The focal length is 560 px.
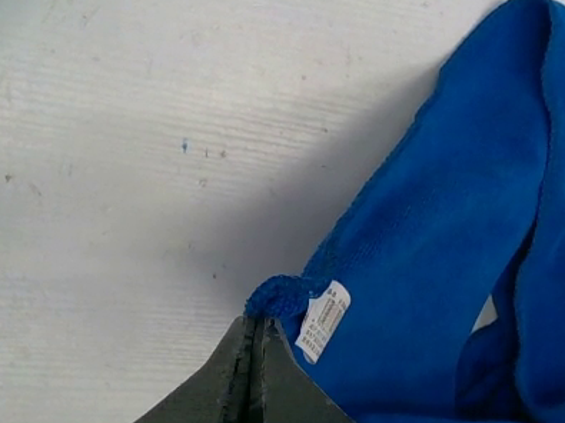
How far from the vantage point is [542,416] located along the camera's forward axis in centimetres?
29.1

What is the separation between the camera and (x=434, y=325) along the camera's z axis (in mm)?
282

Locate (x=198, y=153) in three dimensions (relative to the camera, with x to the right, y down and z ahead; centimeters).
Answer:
(-4.0, -2.7, 26.4)

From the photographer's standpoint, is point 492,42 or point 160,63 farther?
point 492,42

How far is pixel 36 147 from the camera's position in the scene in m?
0.25

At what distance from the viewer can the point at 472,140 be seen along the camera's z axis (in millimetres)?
285

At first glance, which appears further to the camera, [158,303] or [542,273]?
[542,273]

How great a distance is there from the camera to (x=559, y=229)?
0.975 ft

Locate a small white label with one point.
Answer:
(323, 320)

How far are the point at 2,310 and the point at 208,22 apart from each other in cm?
16.1

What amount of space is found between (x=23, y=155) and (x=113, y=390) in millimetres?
116

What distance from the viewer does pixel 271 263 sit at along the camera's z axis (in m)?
0.28

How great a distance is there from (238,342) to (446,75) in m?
0.22

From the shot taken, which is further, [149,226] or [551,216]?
[551,216]

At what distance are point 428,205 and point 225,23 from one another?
0.13 metres

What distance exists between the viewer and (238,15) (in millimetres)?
265

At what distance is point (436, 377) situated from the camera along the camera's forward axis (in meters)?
0.29

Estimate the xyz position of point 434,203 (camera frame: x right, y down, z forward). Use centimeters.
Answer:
(7.4, -0.4, 27.1)
